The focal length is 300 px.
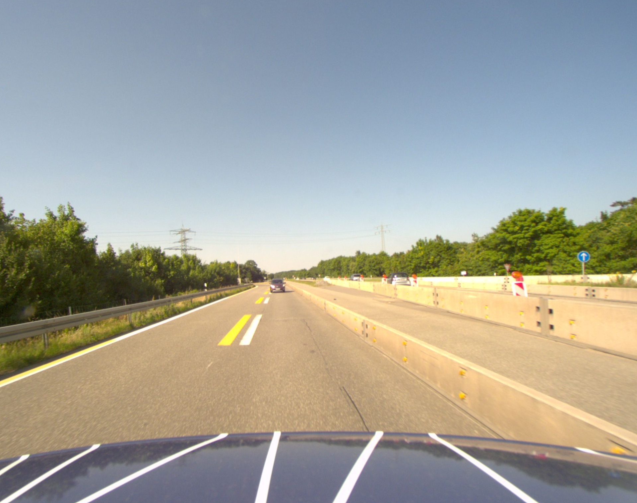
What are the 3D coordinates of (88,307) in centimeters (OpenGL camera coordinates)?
(-1194, -285, -1390)

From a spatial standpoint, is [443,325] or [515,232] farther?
[515,232]

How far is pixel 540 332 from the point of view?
24.4 feet

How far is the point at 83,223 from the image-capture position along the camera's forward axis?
46.8 ft

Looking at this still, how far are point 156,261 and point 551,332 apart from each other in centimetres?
2586

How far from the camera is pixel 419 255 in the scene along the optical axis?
199ft

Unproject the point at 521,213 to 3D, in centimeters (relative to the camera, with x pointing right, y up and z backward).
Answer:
(2438, 439, -4173)

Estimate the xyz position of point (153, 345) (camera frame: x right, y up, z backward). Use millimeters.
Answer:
(-4425, -2486, -7313)

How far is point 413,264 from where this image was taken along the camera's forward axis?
65.4 meters

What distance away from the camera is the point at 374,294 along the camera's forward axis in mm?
24238

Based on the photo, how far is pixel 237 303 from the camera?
19.9m

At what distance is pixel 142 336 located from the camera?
27.3 ft

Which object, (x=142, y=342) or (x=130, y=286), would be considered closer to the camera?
(x=142, y=342)

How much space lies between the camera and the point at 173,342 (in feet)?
24.9

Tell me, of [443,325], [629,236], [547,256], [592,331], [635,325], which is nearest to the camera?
[635,325]

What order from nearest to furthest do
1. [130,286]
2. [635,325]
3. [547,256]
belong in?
1. [635,325]
2. [130,286]
3. [547,256]

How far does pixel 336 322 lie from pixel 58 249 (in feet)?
44.2

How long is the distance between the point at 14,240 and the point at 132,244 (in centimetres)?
1822

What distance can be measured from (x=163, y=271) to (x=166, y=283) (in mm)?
1333

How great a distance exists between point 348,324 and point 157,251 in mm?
27144

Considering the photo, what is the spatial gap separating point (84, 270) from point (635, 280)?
3498cm

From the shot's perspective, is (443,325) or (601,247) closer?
(443,325)

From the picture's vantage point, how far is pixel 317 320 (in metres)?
11.3
